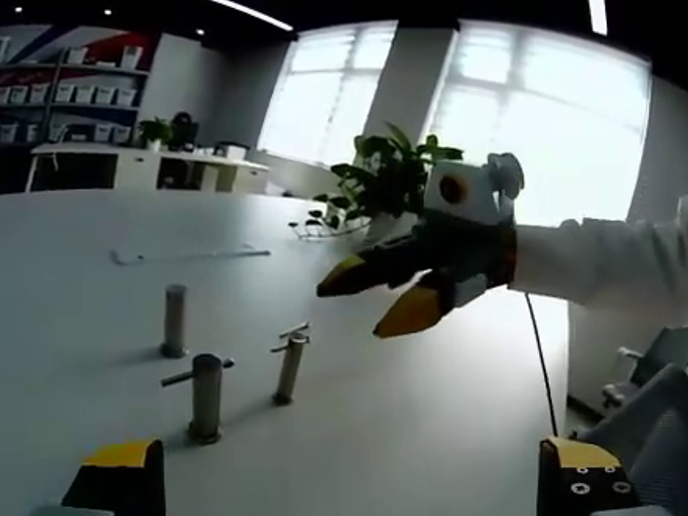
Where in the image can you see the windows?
(326, 114)

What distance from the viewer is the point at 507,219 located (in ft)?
0.848

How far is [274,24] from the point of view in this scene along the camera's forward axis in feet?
11.625

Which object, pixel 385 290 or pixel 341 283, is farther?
pixel 385 290

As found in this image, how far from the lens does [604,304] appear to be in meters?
0.270

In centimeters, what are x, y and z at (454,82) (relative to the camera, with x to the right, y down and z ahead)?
(95.0, -157.8, 251.7)

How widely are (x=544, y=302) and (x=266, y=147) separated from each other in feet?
13.295

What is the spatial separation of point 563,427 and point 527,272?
22.2 cm

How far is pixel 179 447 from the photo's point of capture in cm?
17.7

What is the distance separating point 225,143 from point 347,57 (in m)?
1.844

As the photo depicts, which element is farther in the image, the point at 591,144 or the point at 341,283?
the point at 591,144

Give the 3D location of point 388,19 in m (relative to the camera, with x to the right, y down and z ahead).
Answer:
(0.468, -2.620, 2.898)

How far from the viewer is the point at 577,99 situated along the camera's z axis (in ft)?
6.089

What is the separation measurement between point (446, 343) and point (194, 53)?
6045mm

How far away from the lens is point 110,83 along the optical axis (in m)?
3.588

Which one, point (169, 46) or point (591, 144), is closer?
point (591, 144)

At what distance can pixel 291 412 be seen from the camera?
250 millimetres

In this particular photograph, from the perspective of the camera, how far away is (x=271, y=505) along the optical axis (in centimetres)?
15.8
